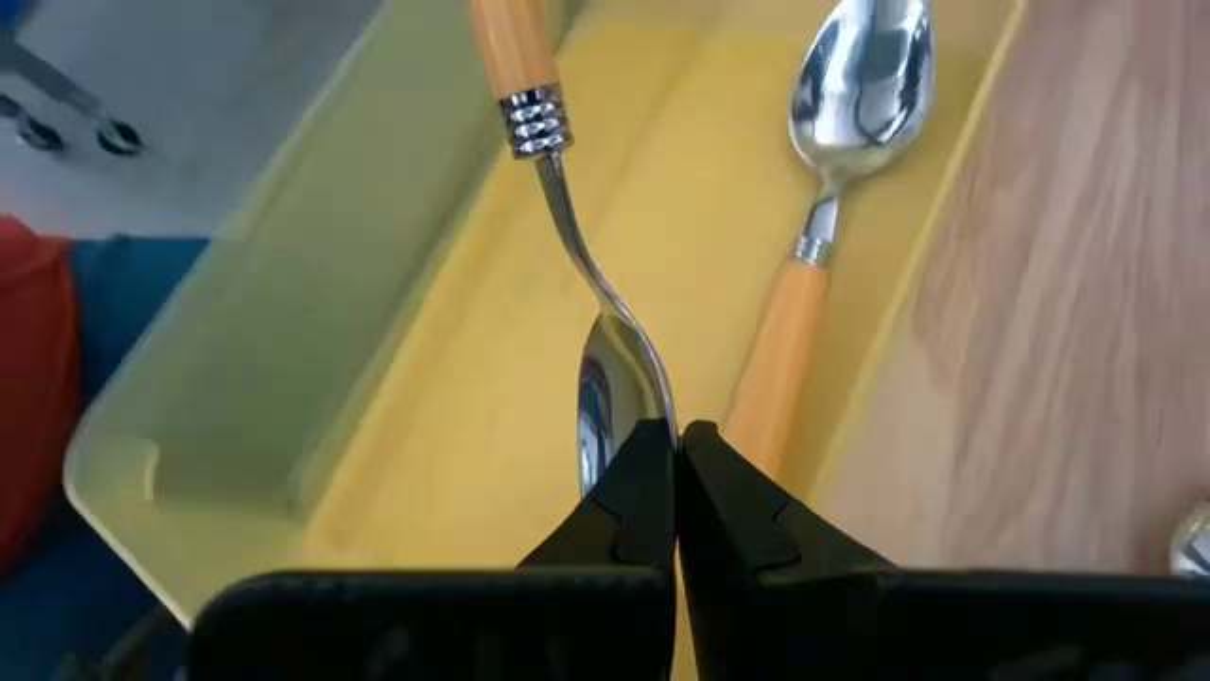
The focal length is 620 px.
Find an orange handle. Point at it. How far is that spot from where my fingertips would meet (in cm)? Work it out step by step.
Where the fingertips would meet: pixel (672, 450), depth ≈ 10.9 cm
Orange handle: pixel (759, 426), depth ≈ 15.7 cm
Ahead = object depth − fingertip depth = 15.7 − 10.9 = 4.8 cm
Right of the fingertips ≈ 2.7 cm
Down from the fingertips ≈ 0.2 cm
Distance = √(ahead² + right² + down²) = √(4.8² + 2.7² + 0.2²) = 5.5 cm
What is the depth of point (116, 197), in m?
2.025
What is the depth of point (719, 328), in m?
0.177
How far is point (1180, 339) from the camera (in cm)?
13.9
